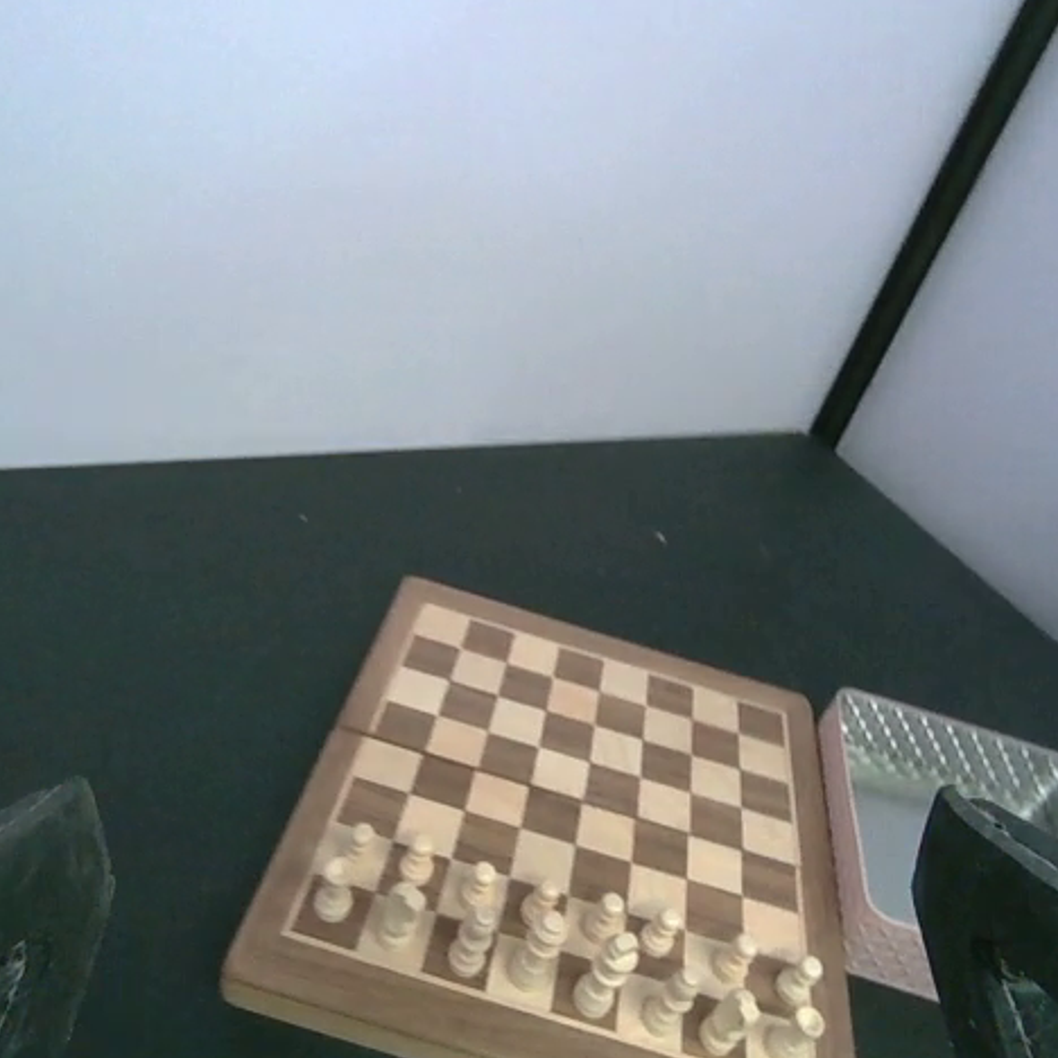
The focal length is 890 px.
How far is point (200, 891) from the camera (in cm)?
42.0
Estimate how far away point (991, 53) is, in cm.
80.3
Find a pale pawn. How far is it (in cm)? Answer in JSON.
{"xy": [613, 961], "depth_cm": 37.0}
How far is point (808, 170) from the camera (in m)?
0.802
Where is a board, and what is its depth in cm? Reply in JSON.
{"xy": [568, 756], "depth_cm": 50.8}
